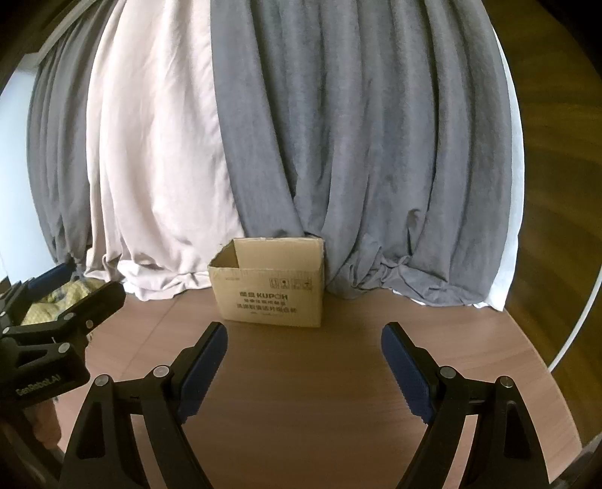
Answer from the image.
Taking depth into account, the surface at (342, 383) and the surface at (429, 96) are 57.2 centimeters apart.
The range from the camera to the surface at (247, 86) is 37.2 centimeters.
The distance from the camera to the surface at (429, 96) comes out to 32.9 centimeters.
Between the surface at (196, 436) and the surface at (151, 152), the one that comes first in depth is the surface at (196, 436).
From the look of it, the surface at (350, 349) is 42.7 centimeters from the camera.
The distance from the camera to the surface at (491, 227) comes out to 38.2 centimeters.
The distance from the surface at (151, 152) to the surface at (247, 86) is 30.2 centimeters.
